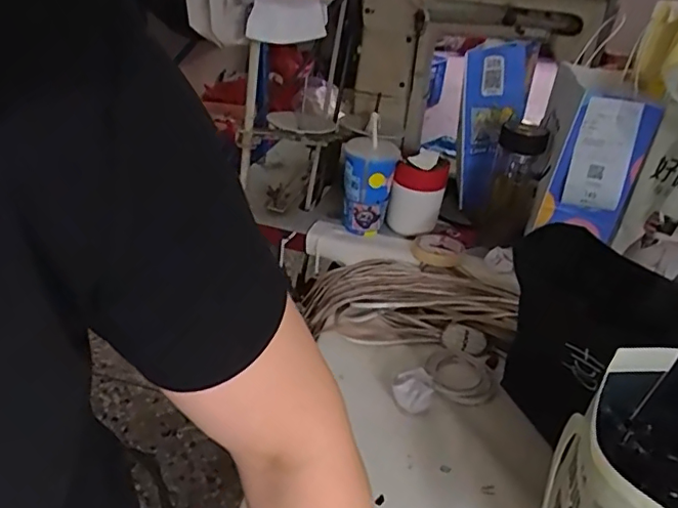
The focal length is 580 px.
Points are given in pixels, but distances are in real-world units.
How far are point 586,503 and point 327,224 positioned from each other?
744 millimetres

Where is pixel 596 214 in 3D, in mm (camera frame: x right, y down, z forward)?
(385, -59, 871)

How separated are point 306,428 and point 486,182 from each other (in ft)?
2.770

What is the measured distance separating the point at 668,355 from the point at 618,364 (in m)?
0.038

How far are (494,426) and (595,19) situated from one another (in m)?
0.851

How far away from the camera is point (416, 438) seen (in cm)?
73.4

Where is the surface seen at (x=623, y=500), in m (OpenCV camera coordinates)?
(0.185, 0.160, 0.378)

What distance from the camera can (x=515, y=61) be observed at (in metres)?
1.124

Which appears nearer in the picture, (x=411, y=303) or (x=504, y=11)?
(x=411, y=303)

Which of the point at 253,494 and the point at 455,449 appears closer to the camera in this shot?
the point at 253,494

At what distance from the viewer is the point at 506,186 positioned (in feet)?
3.376

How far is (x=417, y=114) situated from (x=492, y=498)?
753 mm

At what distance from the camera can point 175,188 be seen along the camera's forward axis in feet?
0.862

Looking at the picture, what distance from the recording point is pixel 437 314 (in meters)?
0.902

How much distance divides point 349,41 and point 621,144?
592mm

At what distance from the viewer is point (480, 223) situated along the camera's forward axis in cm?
113.7

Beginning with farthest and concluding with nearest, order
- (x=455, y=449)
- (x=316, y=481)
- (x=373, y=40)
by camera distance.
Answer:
(x=373, y=40), (x=455, y=449), (x=316, y=481)

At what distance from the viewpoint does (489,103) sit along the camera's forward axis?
107.7 centimetres

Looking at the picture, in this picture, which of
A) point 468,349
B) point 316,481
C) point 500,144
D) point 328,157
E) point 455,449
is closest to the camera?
point 316,481

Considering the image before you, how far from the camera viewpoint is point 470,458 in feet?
2.318

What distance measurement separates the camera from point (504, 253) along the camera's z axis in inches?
38.22

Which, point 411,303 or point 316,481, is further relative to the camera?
point 411,303

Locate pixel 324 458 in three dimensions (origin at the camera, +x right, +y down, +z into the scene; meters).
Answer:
(-0.008, 0.115, 0.327)
